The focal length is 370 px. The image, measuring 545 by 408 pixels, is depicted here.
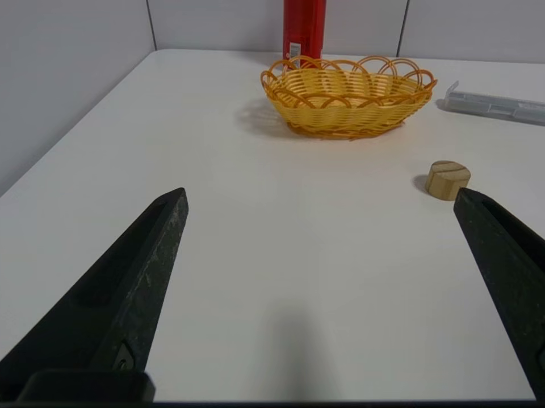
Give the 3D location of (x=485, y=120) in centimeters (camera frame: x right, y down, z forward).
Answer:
(24.7, -9.6, 41.0)

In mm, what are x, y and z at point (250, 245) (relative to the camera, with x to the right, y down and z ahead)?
(-15, 30, 261)

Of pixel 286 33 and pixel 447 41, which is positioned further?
pixel 447 41

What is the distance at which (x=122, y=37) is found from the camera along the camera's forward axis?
0.51 meters

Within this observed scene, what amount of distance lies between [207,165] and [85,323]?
27.7 centimetres

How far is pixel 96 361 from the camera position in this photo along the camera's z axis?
65 millimetres

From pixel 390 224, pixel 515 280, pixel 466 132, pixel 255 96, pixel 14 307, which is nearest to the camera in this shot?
pixel 515 280

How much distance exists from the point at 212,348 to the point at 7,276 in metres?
0.15

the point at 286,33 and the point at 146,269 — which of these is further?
the point at 286,33

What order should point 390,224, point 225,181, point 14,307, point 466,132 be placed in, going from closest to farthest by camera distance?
point 14,307
point 390,224
point 225,181
point 466,132

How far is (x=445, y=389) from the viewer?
0.590 feet

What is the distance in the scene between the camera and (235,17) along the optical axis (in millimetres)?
582

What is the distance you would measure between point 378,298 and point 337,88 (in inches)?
10.58

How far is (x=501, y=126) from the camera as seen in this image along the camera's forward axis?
0.40m

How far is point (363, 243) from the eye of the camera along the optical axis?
0.853ft

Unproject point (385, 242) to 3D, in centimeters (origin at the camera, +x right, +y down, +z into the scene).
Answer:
(8.2, 2.8, 26.1)

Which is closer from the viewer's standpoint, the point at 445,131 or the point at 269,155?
the point at 269,155

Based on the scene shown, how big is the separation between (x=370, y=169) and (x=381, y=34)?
349 mm

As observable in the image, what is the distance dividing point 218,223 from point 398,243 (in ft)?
0.44

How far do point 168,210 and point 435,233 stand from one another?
0.22 metres

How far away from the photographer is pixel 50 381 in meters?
0.06

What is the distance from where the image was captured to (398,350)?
197mm

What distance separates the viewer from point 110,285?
8.2cm
